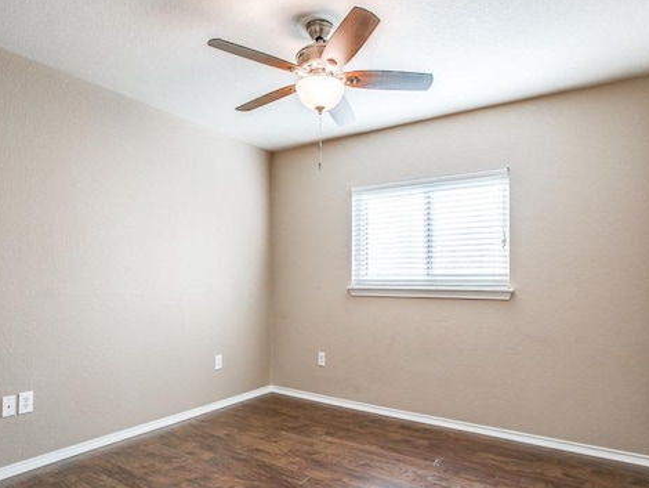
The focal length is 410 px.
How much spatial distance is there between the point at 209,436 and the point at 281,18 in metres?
2.64

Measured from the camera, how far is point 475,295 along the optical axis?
2.90m

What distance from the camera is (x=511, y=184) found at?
2824 mm

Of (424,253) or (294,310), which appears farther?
(294,310)

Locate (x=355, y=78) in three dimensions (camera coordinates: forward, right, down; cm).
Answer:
(202, 16, -80)

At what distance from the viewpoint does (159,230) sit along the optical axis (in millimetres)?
3165

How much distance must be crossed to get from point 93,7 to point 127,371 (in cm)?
220

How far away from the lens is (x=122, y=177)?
2.96m

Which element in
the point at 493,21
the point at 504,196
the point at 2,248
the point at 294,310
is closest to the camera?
the point at 493,21

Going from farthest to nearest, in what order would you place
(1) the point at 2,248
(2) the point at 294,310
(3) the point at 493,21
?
1. (2) the point at 294,310
2. (1) the point at 2,248
3. (3) the point at 493,21

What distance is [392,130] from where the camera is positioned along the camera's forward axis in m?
3.43

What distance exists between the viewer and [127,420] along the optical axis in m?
2.86

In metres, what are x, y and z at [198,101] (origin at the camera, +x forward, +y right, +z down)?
(3.03, -0.90, -1.01)

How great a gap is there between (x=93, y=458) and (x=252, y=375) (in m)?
1.50

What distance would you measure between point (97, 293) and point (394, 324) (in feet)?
7.13

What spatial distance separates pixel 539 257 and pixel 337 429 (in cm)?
189

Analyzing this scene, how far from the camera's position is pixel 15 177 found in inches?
96.7

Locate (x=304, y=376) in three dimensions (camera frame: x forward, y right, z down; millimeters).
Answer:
(3766, -180, 1259)

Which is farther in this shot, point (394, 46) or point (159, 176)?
point (159, 176)

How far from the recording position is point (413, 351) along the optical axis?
10.4 ft

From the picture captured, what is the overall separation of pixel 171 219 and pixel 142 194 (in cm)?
28

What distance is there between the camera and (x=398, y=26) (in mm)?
2073

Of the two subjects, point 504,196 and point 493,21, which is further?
point 504,196
